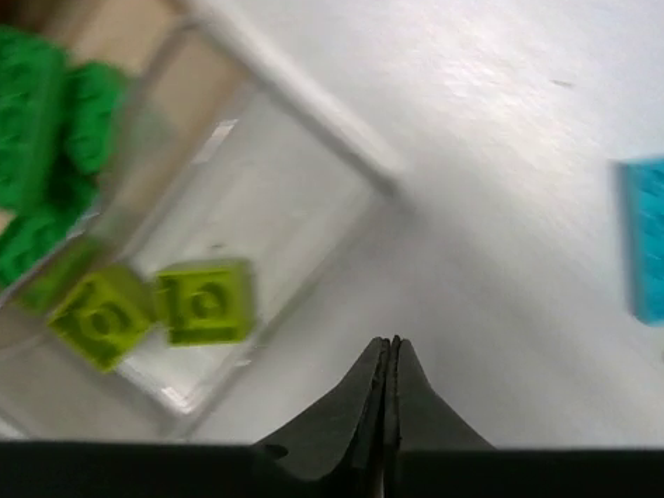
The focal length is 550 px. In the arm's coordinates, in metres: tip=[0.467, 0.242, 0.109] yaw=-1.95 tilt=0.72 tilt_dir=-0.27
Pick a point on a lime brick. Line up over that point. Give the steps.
Lime brick: at (107, 313)
Going straight down, the gripper lands at: (418, 293)
Offset right in the image ≈ -0.126 m
Offset up in the image ≈ -0.007 m
Image right, in the arm's axes = (cos(yaw), sin(yaw)) = (cos(-1.95), sin(-1.95)) = (-0.370, -0.929)
Image up, in the arm's axes = (-sin(yaw), cos(yaw)) = (0.929, -0.370)
Move = offset right · image right + offset up · image up = -0.126 · (-0.370, -0.929) + (-0.007) · (0.929, -0.370) = (0.040, 0.120) m
Target = tip + move = (0.467, 0.242) + (0.040, 0.120) = (0.507, 0.362) m
Distance to move = √(0.040² + 0.120²) = 0.126 m
Already lined up (within 0.02 m)? 0.126 ≥ 0.02, so no
